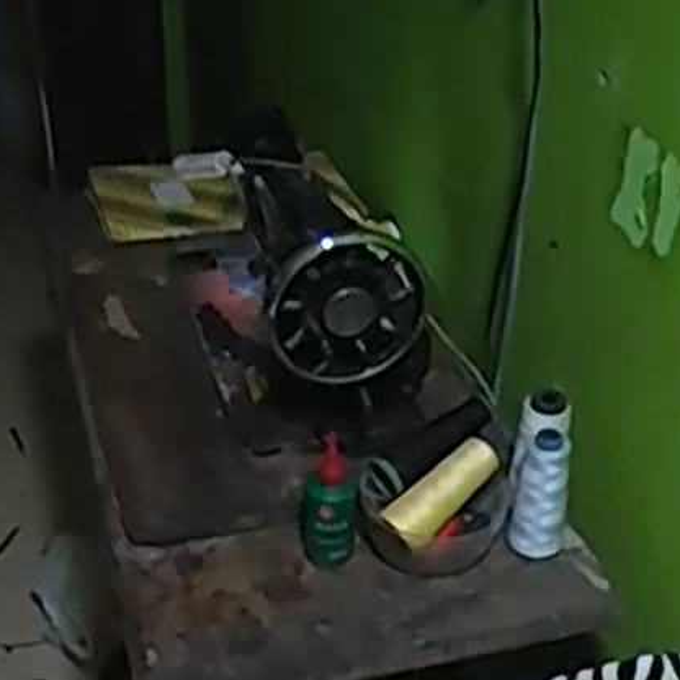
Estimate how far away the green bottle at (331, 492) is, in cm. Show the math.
Endpoints: (328, 434), (327, 568)
True size ~ 10.8 cm
Size in pixels = sqrt((328 - 327)**2 + (568 - 434)**2) = 134 px
Focal length ~ 1240 px
Depth = focal length * true size / size in pixels = 1240 * 10.8 / 134 = 99.9 cm
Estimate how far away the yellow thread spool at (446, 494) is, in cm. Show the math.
Endpoints: (397, 534), (493, 448)
True size ~ 10.5 cm
Size in pixels = sqrt((493 - 397)**2 + (534 - 448)**2) = 129 px
Depth = focal length * true size / size in pixels = 1240 * 10.5 / 129 = 100.9 cm
